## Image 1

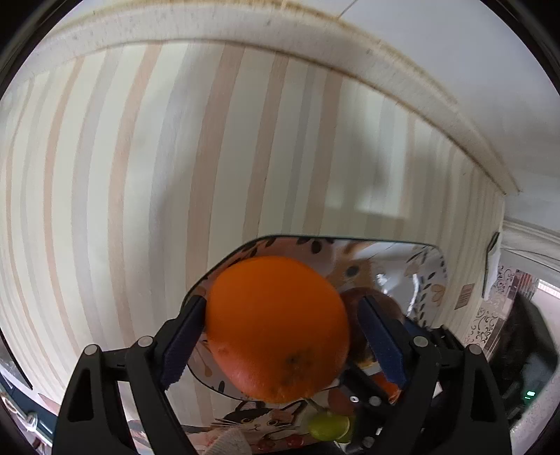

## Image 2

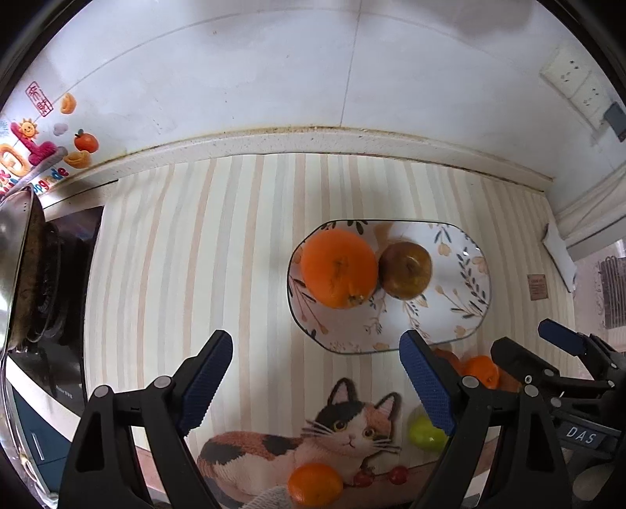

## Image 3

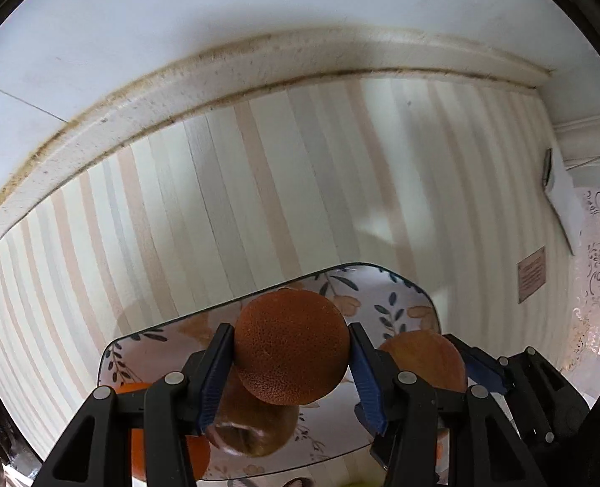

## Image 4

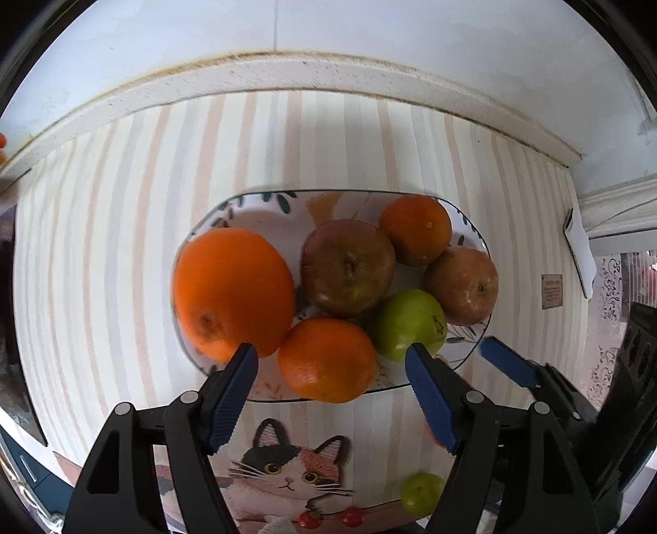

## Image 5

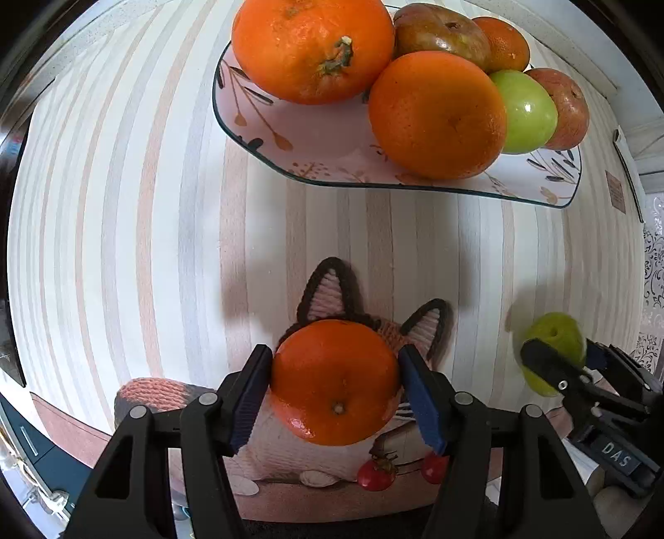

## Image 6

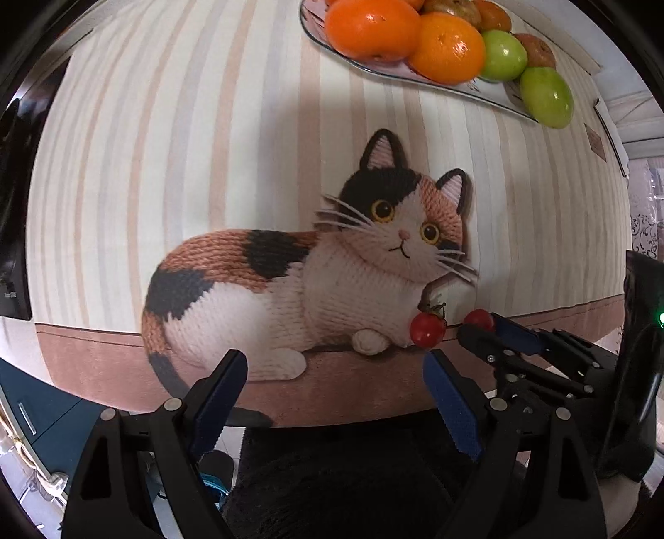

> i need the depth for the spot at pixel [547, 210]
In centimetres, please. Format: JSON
{"result_cm": 18.2}
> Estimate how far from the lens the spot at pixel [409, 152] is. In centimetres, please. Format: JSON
{"result_cm": 16.3}
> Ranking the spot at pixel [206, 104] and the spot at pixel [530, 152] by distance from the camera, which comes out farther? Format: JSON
{"result": "spot at pixel [530, 152]"}
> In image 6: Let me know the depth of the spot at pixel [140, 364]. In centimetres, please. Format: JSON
{"result_cm": 16.3}
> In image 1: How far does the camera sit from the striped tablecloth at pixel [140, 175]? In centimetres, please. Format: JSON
{"result_cm": 9.5}
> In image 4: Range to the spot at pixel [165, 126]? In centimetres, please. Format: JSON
{"result_cm": 18.5}
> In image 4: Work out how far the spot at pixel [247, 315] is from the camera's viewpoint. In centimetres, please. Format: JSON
{"result_cm": 12.2}
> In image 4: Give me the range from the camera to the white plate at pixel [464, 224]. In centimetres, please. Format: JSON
{"result_cm": 20.1}
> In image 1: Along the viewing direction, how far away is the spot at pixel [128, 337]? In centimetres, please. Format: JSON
{"result_cm": 11.2}
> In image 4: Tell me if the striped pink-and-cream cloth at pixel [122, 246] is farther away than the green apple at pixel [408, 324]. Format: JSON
{"result": true}
